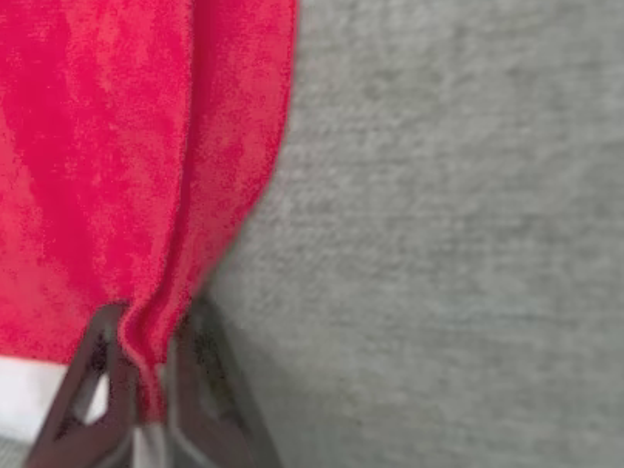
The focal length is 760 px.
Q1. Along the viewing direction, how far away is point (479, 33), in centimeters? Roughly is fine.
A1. 9cm

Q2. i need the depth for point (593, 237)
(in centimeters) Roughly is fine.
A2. 9cm

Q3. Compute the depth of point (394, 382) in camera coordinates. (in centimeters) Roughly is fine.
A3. 10cm

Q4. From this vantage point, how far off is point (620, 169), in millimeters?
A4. 92mm

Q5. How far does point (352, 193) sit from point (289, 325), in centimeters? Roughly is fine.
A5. 2cm

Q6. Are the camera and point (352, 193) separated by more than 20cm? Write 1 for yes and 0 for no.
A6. 0

